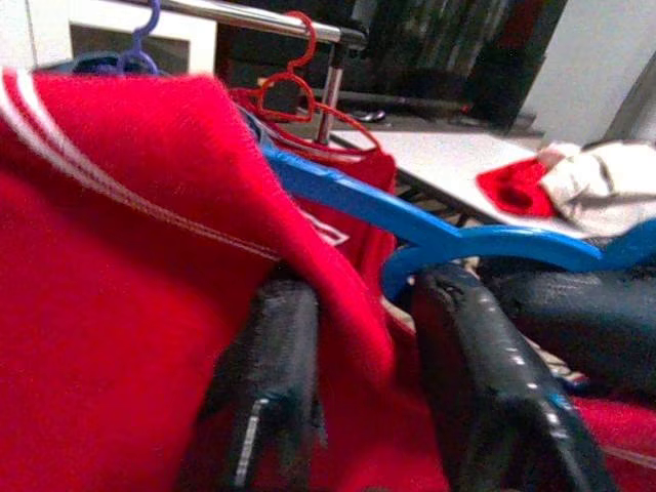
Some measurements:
Range to the point at (x=48, y=231)? Tell me briefly. Answer: The point at (x=48, y=231) sits about 89 millimeters away.
Range to the point at (x=454, y=246)? Tell me briefly. Answer: The point at (x=454, y=246) sits about 88 millimeters away.
Range to the point at (x=275, y=179)? Tell me briefly. Answer: The point at (x=275, y=179) sits about 76 millimeters away.
Range to the point at (x=236, y=123)? Tell me briefly. Answer: The point at (x=236, y=123) sits about 74 millimeters away.
Range to the point at (x=493, y=213)? Tell me briefly. Answer: The point at (x=493, y=213) sits about 661 millimeters away.
